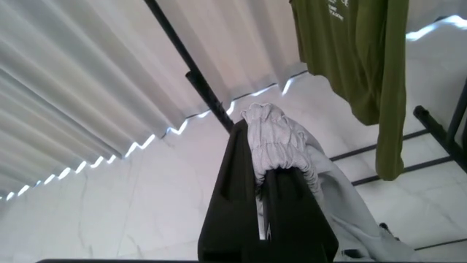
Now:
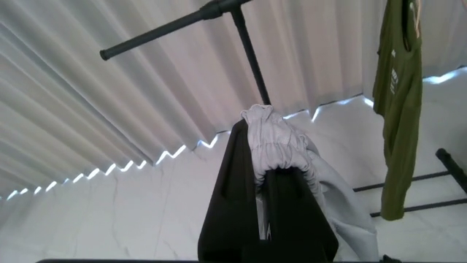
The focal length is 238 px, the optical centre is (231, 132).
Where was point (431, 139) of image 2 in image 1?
[411, 97]
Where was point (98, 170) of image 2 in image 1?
[69, 169]
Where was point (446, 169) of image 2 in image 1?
[424, 128]
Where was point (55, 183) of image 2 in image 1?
[28, 186]
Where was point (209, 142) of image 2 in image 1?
[177, 128]
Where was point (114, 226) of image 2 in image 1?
[81, 225]
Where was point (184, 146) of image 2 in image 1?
[153, 135]
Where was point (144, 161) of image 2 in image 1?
[113, 154]
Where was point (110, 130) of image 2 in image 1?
[69, 122]
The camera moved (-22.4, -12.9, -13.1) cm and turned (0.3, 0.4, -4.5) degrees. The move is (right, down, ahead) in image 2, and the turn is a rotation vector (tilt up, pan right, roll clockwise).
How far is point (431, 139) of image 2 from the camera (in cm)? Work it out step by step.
In image 1: (411, 97)
Lens distortion: small
Corrected for the turn = (411, 97) rotated by (-0.3, -0.4, 4.5) degrees = (410, 113)
Parallax in y = 113 - 139 = -26 px
Pixels from centre = 113 - 132 = -19 px
Depth = (focal length * move down - pixels from centre * move ahead) / parallax = (238 * (-12.9) - (-19) * (-13.1)) / (-26) = (-3070.2 - 248.9) / (-26) = -3319.1 / (-26) = 127.7 cm
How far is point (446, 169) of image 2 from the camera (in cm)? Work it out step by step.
In image 1: (424, 128)
Lens distortion: small
Corrected for the turn = (424, 128) rotated by (-0.3, -0.4, 4.5) degrees = (421, 144)
Parallax in x = 421 - 446 = -25 px
Pixels from centre = 421 - 231 = 190 px
Depth = (focal length * move right - pixels from centre * move ahead) / parallax = (238 * (-22.4) - 190 * (-13.1)) / (-25) = (-5331.2 - (-2489)) / (-25) = -2842.2 / (-25) = 113.7 cm
